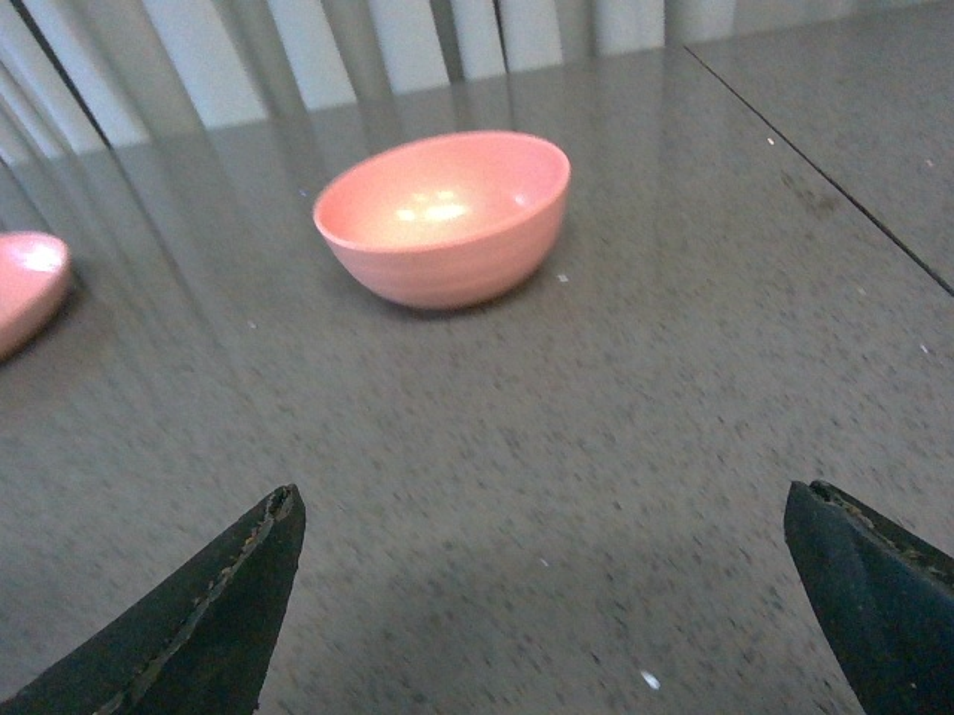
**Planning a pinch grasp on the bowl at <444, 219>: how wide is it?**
The bowl at <444, 219>: about 11.5 centimeters.

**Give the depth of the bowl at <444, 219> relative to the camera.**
About 37.3 centimeters from the camera.

